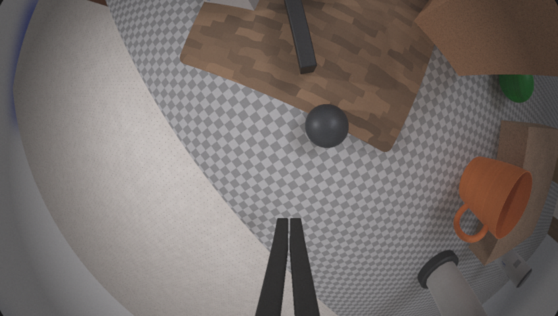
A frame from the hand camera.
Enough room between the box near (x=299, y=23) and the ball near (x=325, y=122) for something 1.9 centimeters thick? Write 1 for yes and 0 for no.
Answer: 1
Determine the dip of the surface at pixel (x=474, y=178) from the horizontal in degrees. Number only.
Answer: 82
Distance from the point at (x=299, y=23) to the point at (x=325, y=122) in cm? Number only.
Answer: 8.9
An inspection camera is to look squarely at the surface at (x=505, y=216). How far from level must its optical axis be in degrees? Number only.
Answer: 4
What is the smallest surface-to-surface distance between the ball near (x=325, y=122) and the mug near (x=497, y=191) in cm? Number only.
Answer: 20.3
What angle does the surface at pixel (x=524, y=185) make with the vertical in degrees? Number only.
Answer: 3
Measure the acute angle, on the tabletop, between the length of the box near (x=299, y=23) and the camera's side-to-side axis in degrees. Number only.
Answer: 79
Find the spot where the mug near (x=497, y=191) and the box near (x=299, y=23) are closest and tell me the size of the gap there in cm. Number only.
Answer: 25.2
